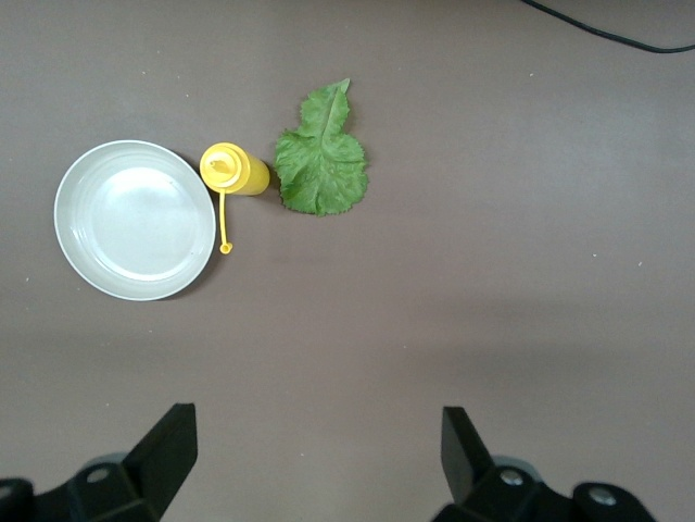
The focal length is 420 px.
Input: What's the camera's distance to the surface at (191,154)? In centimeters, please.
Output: It's about 53.3 centimeters away.
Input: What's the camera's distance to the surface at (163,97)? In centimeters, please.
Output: It's about 52.2 centimeters away.
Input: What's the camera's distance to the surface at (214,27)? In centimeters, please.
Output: It's about 51.2 centimeters away.
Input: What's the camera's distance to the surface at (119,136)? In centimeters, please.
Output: It's about 52.7 centimeters away.
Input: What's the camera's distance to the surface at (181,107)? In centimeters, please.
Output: It's about 52.4 centimeters away.
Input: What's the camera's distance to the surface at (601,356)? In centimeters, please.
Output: It's about 58.4 centimeters away.
